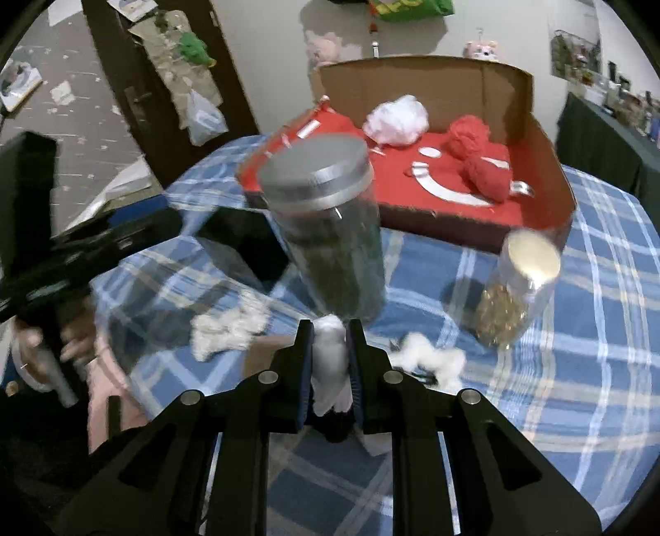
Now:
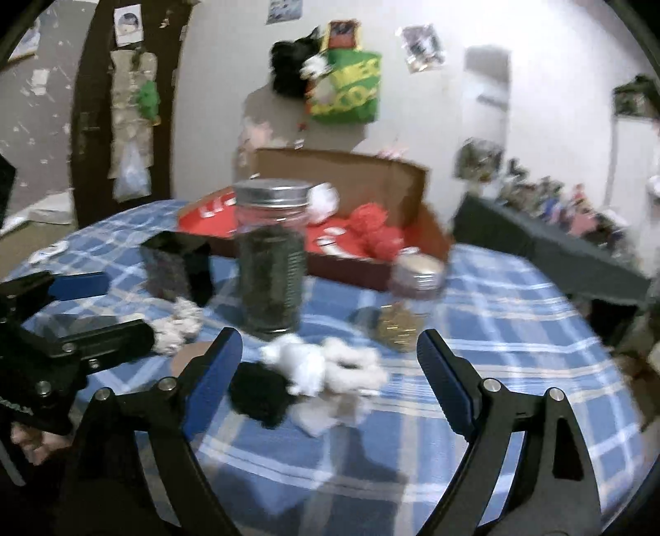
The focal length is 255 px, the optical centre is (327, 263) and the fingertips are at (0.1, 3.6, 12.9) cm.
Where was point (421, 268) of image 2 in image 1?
[527, 267]
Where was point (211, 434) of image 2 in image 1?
[276, 438]
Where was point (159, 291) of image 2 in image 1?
[228, 271]
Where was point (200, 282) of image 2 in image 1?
[267, 257]
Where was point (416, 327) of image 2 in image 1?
[516, 322]
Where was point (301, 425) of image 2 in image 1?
[362, 442]
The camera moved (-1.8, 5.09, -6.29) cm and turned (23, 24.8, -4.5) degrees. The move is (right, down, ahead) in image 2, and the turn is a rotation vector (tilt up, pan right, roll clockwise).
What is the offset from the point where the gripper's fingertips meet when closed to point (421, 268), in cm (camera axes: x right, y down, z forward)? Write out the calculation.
Same point in image 1: (527, 267)
Lens distortion: significant, but it mostly cancels in the depth
With the camera's turn undone = (527, 267) rotated by (-23, -24.8, 4.5) degrees = (392, 376)
Shift in y = 376 - 268 = 108 px
Pixels from centre = 376 - 263 = 113 px
Depth = (focal length · move down - pixels from centre · move ahead) / shift = (255 · 5.09 - 113 · (-6.29)) / 108 = (1297.95 - (-710.77)) / 108 = 2008.72 / 108 = 18.6 cm
Right of the camera ≈ 7.2 cm
Down from the camera ≈ 0.4 cm
From the fingertips = (right, down, depth) - fingertips = (7.2, 0.4, 18.6) - (0.1, 3.6, 12.9) = (7.1, -3.2, 5.7) cm
Between the fingers? no
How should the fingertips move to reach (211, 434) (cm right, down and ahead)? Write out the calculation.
Same point in image 1: (276, 438)
Lens distortion: too large to triangulate
Depth by eye ≈ 11.9 cm
Right of the camera ≈ -7.2 cm
Down from the camera ≈ 10.6 cm
From the fingertips = (right, down, depth) - fingertips = (-7.2, 10.6, 11.9) - (0.1, 3.6, 12.9) = (-7.3, 7.0, -1.0) cm
Between the fingers? no
